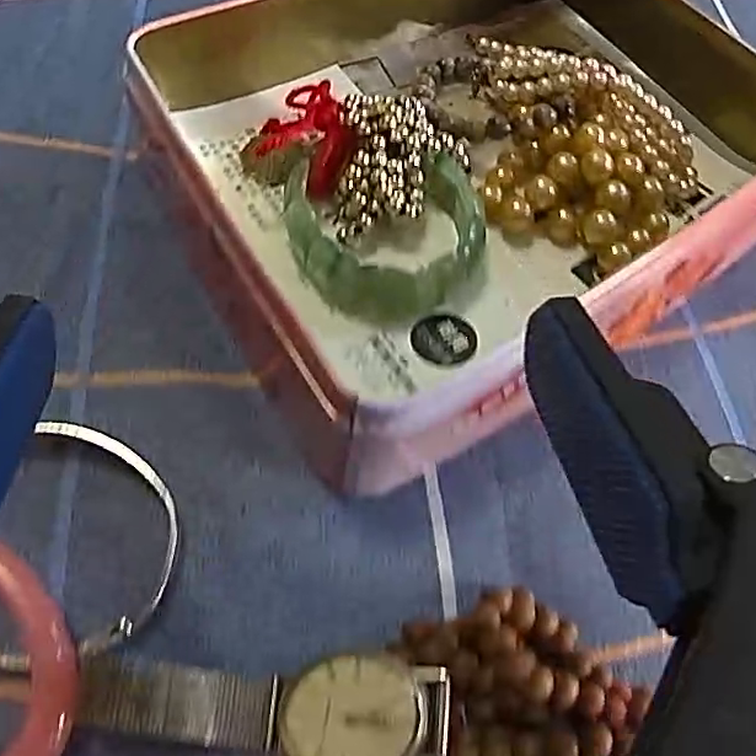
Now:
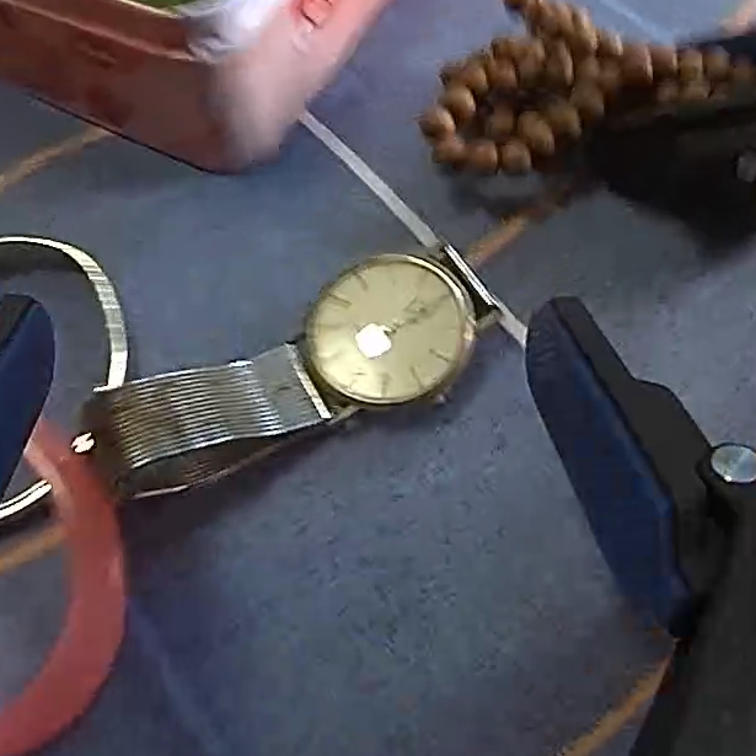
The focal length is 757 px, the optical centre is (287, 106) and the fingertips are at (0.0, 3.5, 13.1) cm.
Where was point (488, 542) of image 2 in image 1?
out of view
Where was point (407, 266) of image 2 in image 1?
[399, 678]
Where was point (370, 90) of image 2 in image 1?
[497, 478]
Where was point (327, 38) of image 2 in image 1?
[486, 423]
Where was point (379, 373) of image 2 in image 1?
[319, 746]
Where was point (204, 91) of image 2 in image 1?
[348, 449]
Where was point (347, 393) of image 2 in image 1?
[288, 746]
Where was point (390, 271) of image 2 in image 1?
[384, 673]
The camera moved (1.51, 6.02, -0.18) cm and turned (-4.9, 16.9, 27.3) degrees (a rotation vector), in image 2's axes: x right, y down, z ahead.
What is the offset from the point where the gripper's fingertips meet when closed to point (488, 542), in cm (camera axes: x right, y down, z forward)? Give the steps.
Same point in image 1: out of view, so can't triangulate
Depth ≈ 11.3 cm
Right of the camera ≈ 3.5 cm
Down from the camera ≈ 7.6 cm
From the fingertips = (right, down, depth) - fingertips = (3.5, 7.6, 11.3) - (0.0, 3.5, 13.1) = (3.5, 4.1, -1.8) cm
Between the fingers? no
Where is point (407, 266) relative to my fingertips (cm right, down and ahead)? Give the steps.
Same point in image 1: (399, 678)
Lens distortion: too large to triangulate
Depth ≈ 13.4 cm
Right of the camera = (x - centre x) · depth / focal length = (407 - 287) · 13.4 / 757 = 2.1 cm
Down from the camera = (y - centre y) · depth / focal length = (266 - 106) · 13.4 / 757 = 2.8 cm
From the fingertips = (right, down, depth) - fingertips = (2.1, 2.8, 13.4) - (0.0, 3.5, 13.1) = (2.1, -0.7, 0.3) cm
Between the fingers? maybe
